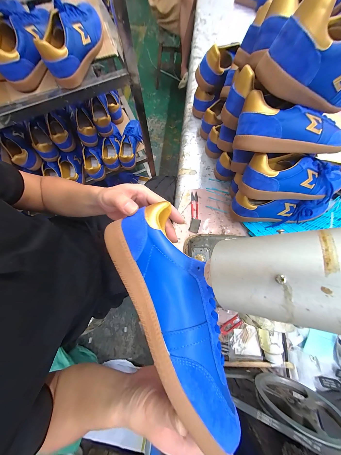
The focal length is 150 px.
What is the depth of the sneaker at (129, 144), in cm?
74.7
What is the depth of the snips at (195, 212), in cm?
46.7
